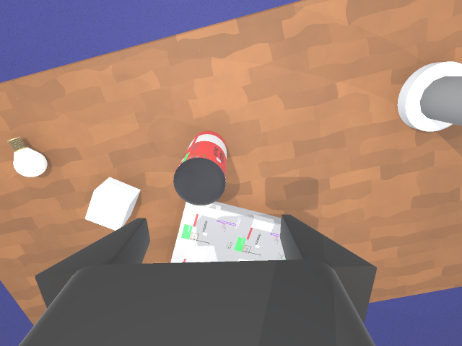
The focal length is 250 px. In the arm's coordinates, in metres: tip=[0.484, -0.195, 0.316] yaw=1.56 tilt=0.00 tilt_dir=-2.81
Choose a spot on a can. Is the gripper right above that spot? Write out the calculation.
Can: pixel (202, 170)
Where the gripper would land: (223, 134)
Offset right in the image ≈ -0.018 m
Offset up in the image ≈ -0.005 m
Image right, in the arm's axes = (cos(yaw), sin(yaw)) = (cos(1.56), sin(1.56)) = (0.011, 1.000)
Image up, in the arm's axes = (-sin(yaw), cos(yaw)) = (-1.000, 0.011)
Move = offset right × image right + offset up × image up = -0.018 × (0.011, 1.000) + (-0.005) × (-1.000, 0.011) = (0.005, -0.018) m
Target = tip + move = (0.484, -0.195) + (0.005, -0.018) = (0.489, -0.213) m
Distance to move = √(0.005² + (-0.018)²) = 0.019 m
Lined up (within 0.02 m)? 0.019 < 0.02, so yes
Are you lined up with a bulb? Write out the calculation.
Bulb: pixel (27, 159)
Where the gripper would land: (223, 134)
Offset right in the image ≈ -0.269 m
Offset up in the image ≈ -0.022 m
Image right, in the arm's axes = (cos(yaw), sin(yaw)) = (cos(1.56), sin(1.56)) = (0.011, 1.000)
Image up, in the arm's axes = (-sin(yaw), cos(yaw)) = (-1.000, 0.011)
Move = offset right × image right + offset up × image up = -0.269 × (0.011, 1.000) + (-0.022) × (-1.000, 0.011) = (0.019, -0.269) m
Target = tip + move = (0.484, -0.195) + (0.019, -0.269) = (0.503, -0.464) m
Distance to move = √(0.019² + (-0.269)²) = 0.270 m
Lined up (within 0.02 m)? 0.270 ≥ 0.02, so no
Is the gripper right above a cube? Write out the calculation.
Cube: pixel (112, 203)
Where the gripper would land: (223, 134)
Offset right in the image ≈ -0.156 m
Offset up in the image ≈ -0.084 m
Image right, in the arm's axes = (cos(yaw), sin(yaw)) = (cos(1.56), sin(1.56)) = (0.011, 1.000)
Image up, in the arm's axes = (-sin(yaw), cos(yaw)) = (-1.000, 0.011)
Move = offset right × image right + offset up × image up = -0.156 × (0.011, 1.000) + (-0.084) × (-1.000, 0.011) = (0.082, -0.157) m
Target = tip + move = (0.484, -0.195) + (0.082, -0.157) = (0.566, -0.352) m
Distance to move = √(0.082² + (-0.157)²) = 0.177 m
Lined up (within 0.02 m)? 0.177 ≥ 0.02, so no
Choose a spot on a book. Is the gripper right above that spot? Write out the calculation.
Book: pixel (227, 235)
Where the gripper would land: (223, 134)
Offset right in the image ≈ 0.002 m
Offset up in the image ≈ -0.159 m
Image right, in the arm's axes = (cos(yaw), sin(yaw)) = (cos(1.56), sin(1.56)) = (0.011, 1.000)
Image up, in the arm's axes = (-sin(yaw), cos(yaw)) = (-1.000, 0.011)
Move = offset right × image right + offset up × image up = 0.002 × (0.011, 1.000) + (-0.159) × (-1.000, 0.011) = (0.159, 0.000) m
Target = tip + move = (0.484, -0.195) + (0.159, 0.000) = (0.643, -0.195) m
Distance to move = √(0.159² + 0.000²) = 0.159 m
Lined up (within 0.02 m)? 0.159 ≥ 0.02, so no
